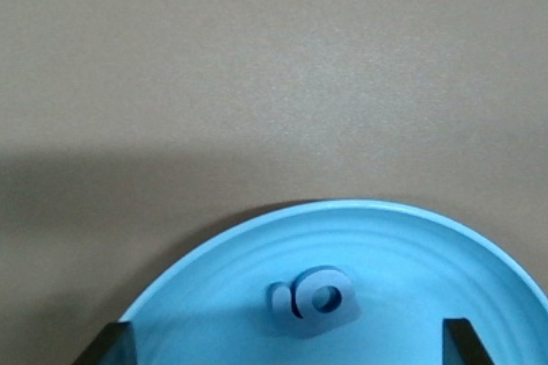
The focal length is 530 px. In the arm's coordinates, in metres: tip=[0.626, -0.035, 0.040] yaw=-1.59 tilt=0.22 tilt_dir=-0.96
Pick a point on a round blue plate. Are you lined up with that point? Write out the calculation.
Round blue plate: at (497, 284)
Spot straight below the gripper: (279, 295)
Error right in the picture ≈ 0.085 m
Error up in the picture ≈ 0.001 m
Picture right, in the arm's axes = (cos(yaw), sin(yaw)) = (cos(-1.59), sin(-1.59)) = (-0.019, -1.000)
Picture up, in the arm's axes = (-sin(yaw), cos(yaw)) = (1.000, -0.019)
Move = error right · picture right + error up · picture up = 0.085 · (-0.019, -1.000) + 0.001 · (1.000, -0.019) = (-0.001, -0.085) m
Goal = tip + move = (0.626, -0.035) + (-0.001, -0.085) = (0.625, -0.120) m
Distance to move = √((-0.001)² + (-0.085)²) = 0.085 m
Lined up (within 0.02 m)? 0.085 ≥ 0.02, so no
